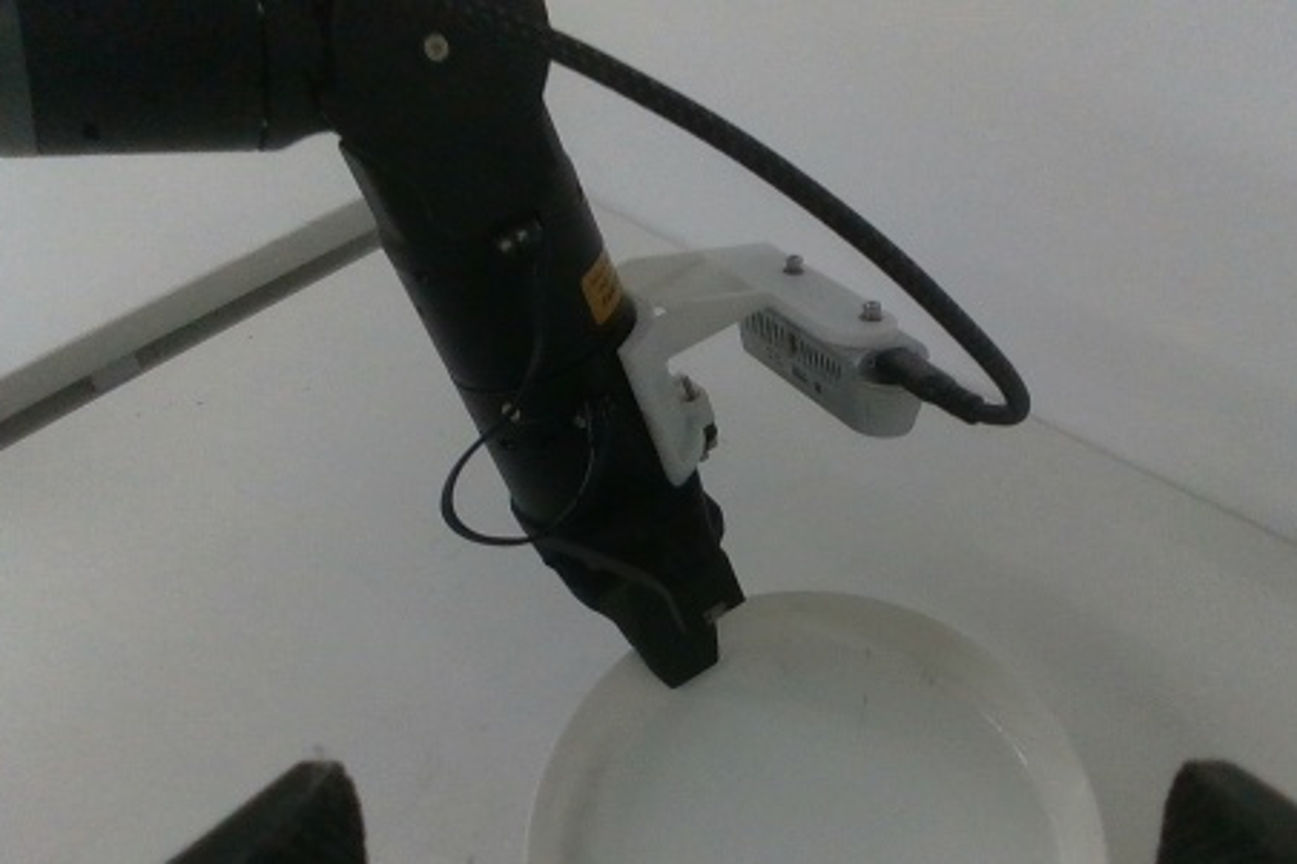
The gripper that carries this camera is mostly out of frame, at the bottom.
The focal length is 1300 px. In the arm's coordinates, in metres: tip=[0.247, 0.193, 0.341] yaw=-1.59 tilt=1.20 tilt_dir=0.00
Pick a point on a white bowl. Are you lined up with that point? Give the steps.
White bowl: at (822, 836)
Going straight down, the gripper lands: below the image
Offset right in the image ≈ 0.030 m
Offset up in the image ≈ 0.227 m
Image right, in the arm's axes = (cos(yaw), sin(yaw)) = (cos(-1.59), sin(-1.59)) = (-0.019, -1.000)
Image up, in the arm's axes = (-sin(yaw), cos(yaw)) = (1.000, -0.019)
Move = offset right × image right + offset up × image up = 0.030 × (-0.019, -1.000) + 0.227 × (1.000, -0.019) = (0.226, -0.034) m
Goal = tip + move = (0.247, 0.193) + (0.226, -0.034) = (0.473, 0.159) m
Length of the move = √(0.226² + (-0.034)²) = 0.229 m
Lined up (within 0.02 m)? 0.229 ≥ 0.02, so no
